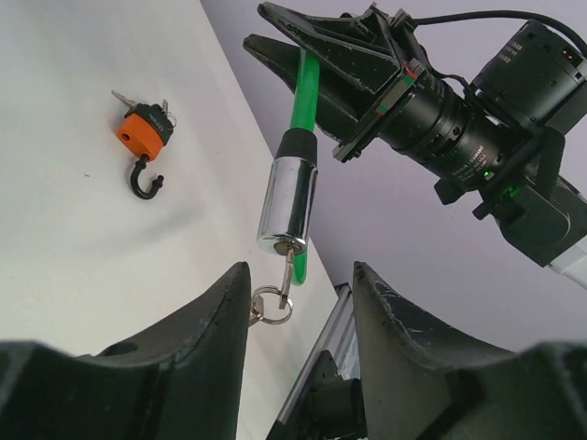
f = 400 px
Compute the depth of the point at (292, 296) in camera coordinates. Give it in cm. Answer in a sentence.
The estimated depth of the point at (292, 296) from the camera is 57.7 cm.
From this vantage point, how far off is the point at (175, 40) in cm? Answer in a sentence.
The picture puts the point at (175, 40) at a depth of 55.7 cm.
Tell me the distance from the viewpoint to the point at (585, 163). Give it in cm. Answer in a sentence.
From the viewpoint of this photo, the point at (585, 163) is 60.8 cm away.
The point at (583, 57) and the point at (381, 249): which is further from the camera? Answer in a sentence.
Of the point at (583, 57) and the point at (381, 249), the more distant from the viewpoint is the point at (381, 249).
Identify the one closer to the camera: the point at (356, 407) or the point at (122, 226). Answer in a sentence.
For the point at (356, 407) versus the point at (122, 226), closer to the camera is the point at (122, 226).
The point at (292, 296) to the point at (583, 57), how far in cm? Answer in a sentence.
As the crow flies, the point at (292, 296) to the point at (583, 57) is 43.5 cm.
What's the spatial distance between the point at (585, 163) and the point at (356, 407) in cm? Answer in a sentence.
The distance of the point at (585, 163) from the point at (356, 407) is about 51.4 cm.
